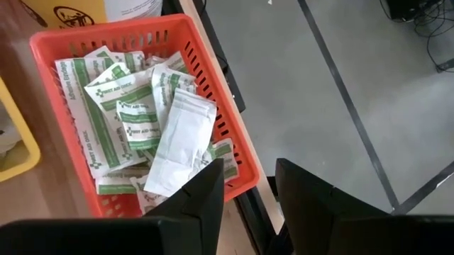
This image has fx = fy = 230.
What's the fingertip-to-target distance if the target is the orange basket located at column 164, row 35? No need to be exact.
Around 15 cm

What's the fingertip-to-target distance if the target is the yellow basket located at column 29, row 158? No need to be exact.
Around 13 cm

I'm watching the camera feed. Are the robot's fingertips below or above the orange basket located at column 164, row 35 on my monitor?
Below

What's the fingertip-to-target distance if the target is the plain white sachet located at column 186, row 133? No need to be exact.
Around 7 cm

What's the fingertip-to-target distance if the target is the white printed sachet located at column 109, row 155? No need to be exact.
Around 10 cm

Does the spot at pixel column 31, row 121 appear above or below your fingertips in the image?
Above

